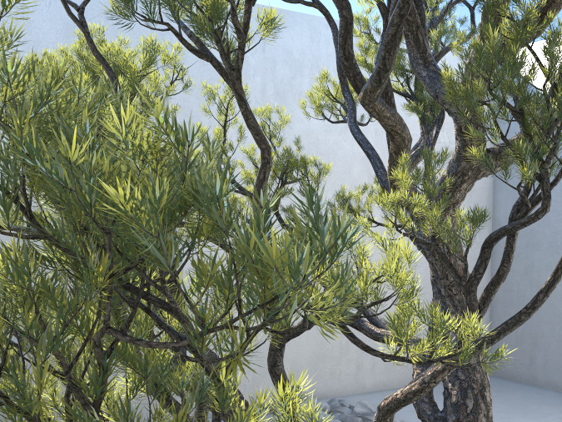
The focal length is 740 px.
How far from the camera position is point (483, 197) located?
617 centimetres

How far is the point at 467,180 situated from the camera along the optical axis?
80.0 inches

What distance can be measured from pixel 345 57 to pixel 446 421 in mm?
1078

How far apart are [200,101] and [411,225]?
3.43 meters

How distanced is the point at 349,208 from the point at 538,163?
1031 millimetres

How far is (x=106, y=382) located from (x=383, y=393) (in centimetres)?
508

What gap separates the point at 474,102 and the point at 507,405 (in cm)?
424

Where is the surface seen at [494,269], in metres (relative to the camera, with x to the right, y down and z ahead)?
(1.83, 0.50, 6.17)

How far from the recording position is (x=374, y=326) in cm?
236

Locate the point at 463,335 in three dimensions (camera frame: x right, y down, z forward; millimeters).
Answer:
(272, 185, 1074)

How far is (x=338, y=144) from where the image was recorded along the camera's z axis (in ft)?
17.8

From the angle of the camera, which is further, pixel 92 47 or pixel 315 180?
pixel 315 180

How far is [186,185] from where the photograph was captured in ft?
1.79

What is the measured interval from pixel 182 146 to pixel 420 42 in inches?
62.1

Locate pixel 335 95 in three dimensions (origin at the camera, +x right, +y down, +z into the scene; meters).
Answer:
(0.19, -0.39, 2.52)

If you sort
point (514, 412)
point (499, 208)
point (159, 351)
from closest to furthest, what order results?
1. point (159, 351)
2. point (514, 412)
3. point (499, 208)

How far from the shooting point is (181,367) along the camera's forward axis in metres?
0.98

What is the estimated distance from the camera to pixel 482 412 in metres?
2.04

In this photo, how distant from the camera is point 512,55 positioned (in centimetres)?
145

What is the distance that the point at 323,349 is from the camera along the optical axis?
534 centimetres

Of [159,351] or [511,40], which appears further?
[511,40]

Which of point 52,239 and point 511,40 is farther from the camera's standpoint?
point 511,40

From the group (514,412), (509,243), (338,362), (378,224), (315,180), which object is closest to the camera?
(509,243)
